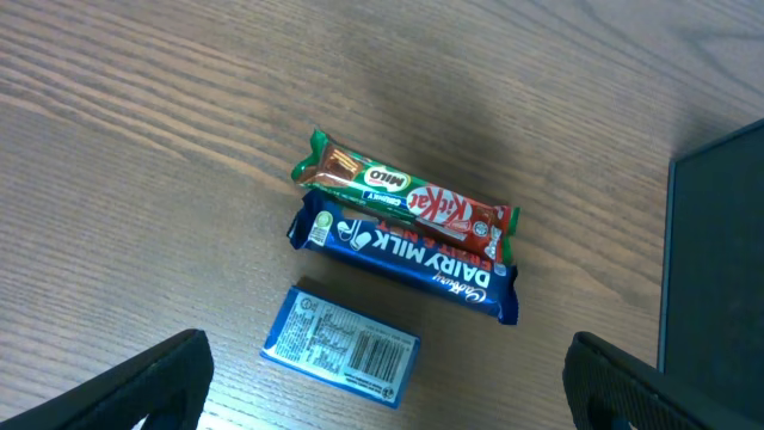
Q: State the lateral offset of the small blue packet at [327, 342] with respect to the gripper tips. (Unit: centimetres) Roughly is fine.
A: 3 cm to the left
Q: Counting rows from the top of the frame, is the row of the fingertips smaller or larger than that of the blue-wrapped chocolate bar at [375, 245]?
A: larger
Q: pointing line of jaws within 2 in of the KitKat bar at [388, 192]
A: yep
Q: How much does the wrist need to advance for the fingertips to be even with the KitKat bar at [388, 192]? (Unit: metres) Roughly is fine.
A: 0.14 m
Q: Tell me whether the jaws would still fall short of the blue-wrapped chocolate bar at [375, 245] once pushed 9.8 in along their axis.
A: nope
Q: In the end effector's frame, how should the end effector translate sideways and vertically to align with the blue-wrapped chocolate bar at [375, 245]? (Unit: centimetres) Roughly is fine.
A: 1 cm to the left / 4 cm down
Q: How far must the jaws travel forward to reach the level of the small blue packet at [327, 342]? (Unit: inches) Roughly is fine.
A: 3 in
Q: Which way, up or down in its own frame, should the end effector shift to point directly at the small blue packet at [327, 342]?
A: down
